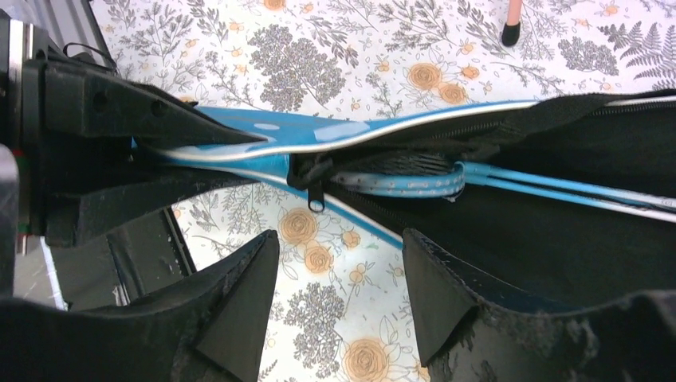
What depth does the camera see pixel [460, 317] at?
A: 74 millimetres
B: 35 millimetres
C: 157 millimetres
A

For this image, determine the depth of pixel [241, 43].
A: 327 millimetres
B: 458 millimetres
B

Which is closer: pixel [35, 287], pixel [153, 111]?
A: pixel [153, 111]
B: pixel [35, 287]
A

